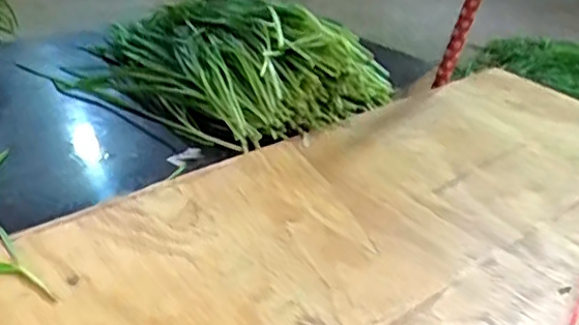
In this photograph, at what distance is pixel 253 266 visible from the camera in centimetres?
60.7

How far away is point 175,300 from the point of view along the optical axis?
55.4 cm

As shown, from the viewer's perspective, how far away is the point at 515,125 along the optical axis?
0.966 metres

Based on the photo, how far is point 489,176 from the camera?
81.4 cm

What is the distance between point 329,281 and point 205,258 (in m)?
0.120

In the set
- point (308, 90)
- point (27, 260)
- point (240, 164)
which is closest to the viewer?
point (27, 260)

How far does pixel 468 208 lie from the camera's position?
0.718 meters

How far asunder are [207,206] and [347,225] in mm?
150

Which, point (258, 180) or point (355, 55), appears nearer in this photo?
point (258, 180)

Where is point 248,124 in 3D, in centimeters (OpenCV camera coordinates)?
(-5.2, -4.8, 80.6)

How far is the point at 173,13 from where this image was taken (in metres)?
1.038

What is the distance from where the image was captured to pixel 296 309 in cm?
56.1

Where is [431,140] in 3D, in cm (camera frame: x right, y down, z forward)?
(18.9, -3.0, 85.0)

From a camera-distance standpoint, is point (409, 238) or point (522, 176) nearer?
point (409, 238)

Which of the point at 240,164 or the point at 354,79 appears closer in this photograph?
the point at 240,164

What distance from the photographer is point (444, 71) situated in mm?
1006

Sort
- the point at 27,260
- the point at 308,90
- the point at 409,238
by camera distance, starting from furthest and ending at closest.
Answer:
1. the point at 308,90
2. the point at 409,238
3. the point at 27,260

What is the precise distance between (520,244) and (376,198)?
161 millimetres

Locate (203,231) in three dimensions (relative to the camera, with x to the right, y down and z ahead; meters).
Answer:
(-0.086, 0.069, 0.640)

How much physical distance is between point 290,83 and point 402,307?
346 mm

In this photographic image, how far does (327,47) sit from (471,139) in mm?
258

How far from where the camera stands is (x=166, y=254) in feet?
1.995

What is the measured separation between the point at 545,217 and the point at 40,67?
784 mm
